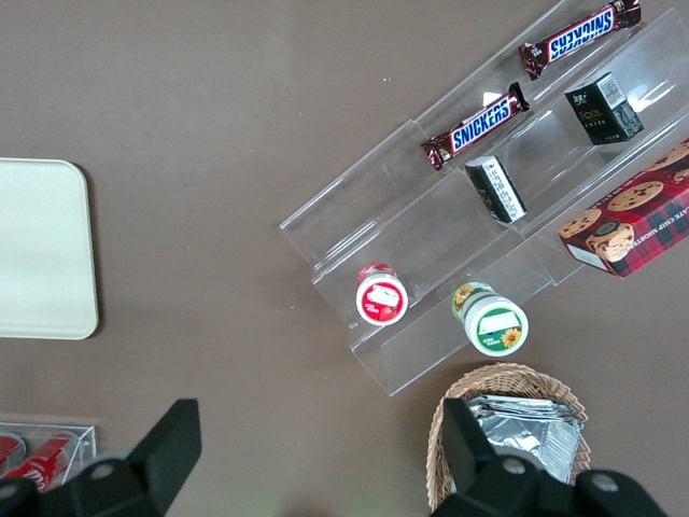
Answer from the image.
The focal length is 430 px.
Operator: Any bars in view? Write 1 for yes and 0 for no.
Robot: 1
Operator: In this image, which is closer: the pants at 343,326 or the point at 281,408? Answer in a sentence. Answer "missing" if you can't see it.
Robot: missing
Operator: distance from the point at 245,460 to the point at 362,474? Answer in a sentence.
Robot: The distance of the point at 245,460 from the point at 362,474 is about 18.3 centimetres.
